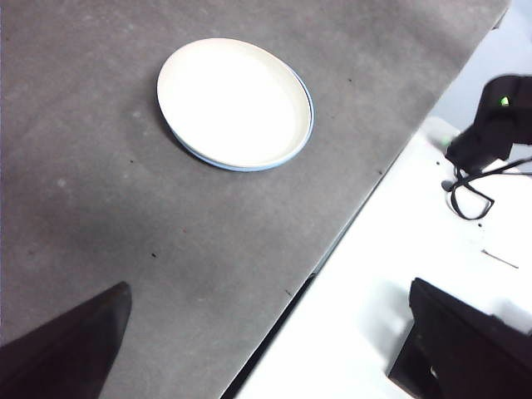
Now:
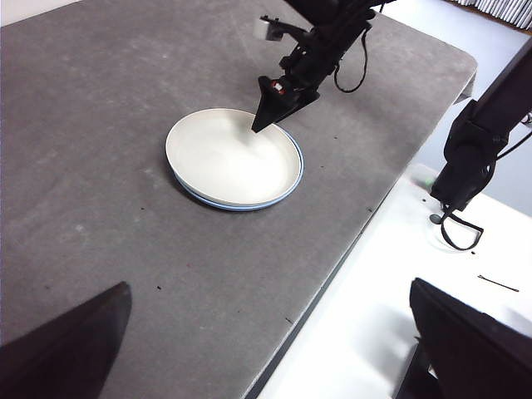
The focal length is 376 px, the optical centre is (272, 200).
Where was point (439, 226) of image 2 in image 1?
[449, 193]
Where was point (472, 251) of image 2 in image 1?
[479, 223]
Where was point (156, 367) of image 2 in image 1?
[154, 341]
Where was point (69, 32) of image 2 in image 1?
out of view
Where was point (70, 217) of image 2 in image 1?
[50, 169]
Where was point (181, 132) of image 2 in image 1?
[176, 68]
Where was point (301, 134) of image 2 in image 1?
[312, 74]
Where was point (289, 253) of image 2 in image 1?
[292, 220]
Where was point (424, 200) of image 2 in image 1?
[438, 163]
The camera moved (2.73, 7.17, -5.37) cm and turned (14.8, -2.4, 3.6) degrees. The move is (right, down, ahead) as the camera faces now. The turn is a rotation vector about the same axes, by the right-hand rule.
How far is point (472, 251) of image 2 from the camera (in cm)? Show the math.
Same point in image 1: (479, 223)
Lens distortion: small
Corrected for the turn = (479, 223) rotated by (-14.8, 2.4, -3.6) degrees = (515, 311)
Disparity in y = 311 - 251 = 60 px
Pixels from centre = 311 - 200 = 111 px
Depth = (focal length * move down - pixels from centre * move ahead) / disparity = (376 * 7.17 - 111 * (-5.37)) / 60 = (2695.92 - (-596.07)) / 60 = 3291.99 / 60 = 54.9 cm
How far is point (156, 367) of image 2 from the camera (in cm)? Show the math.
Same point in image 1: (154, 341)
Lens distortion: small
Corrected for the turn = (154, 341) rotated by (-14.8, 2.4, -3.6) degrees = (169, 472)
Disparity in y = 472 - 367 = 105 px
Pixels from centre = 472 - 200 = 272 px
Depth = (focal length * move down - pixels from centre * move ahead) / disparity = (376 * 7.17 - 272 * (-5.37)) / 105 = (2695.92 - (-1460.64)) / 105 = 4156.56 / 105 = 39.6 cm
